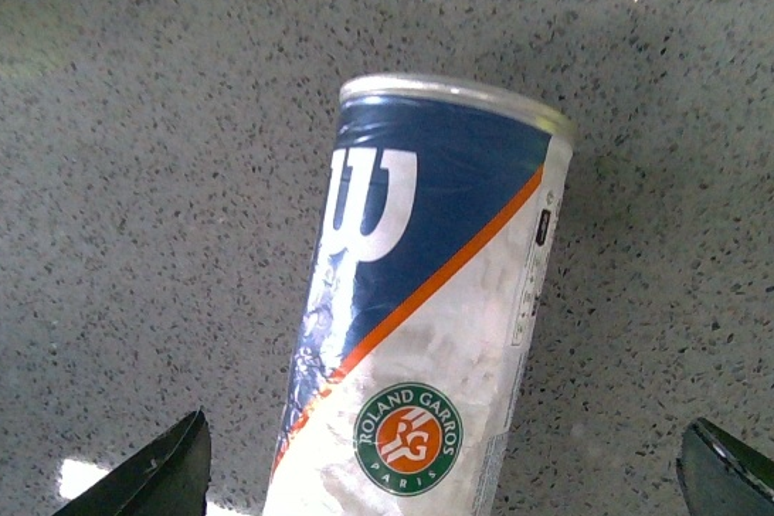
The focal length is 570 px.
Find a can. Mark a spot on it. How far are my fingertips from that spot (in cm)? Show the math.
Where the fingertips would meet: pixel (433, 431), depth ≈ 10.0 cm
Can: pixel (450, 169), depth ≈ 13.9 cm
Forward = object depth - fingertip depth = 13.9 - 10.0 = 3.9 cm
Right of the fingertips ≈ 0.7 cm
Down from the fingertips ≈ -5.6 cm
Total distance = √(forward² + right² + down²) = √(3.9² + 0.7² + (-5.6)²) = 6.9 cm
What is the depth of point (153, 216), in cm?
25.2
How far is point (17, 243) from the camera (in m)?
0.276
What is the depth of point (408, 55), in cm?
21.6
